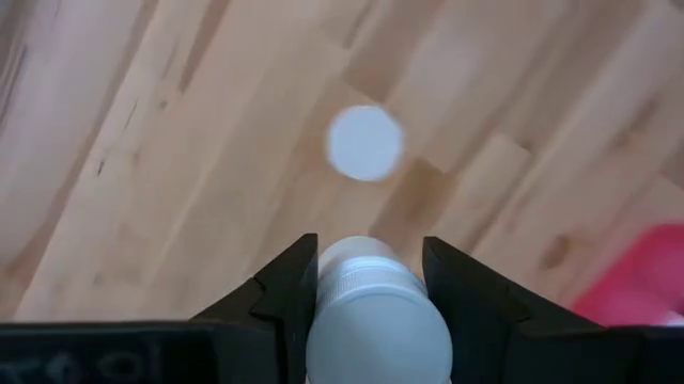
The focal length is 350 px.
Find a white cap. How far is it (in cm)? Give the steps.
Position in the image: (378, 342)
Edges: (316, 310), (436, 310)
Span in pixels = 436 - 316 = 120 px
Real span ~ 2.8 cm
Depth = focal length * real span / span in pixels = 350 * 2.8 / 120 = 8.2 cm
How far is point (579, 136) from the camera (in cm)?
27.8
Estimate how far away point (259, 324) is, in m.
0.06
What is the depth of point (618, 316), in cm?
27.9
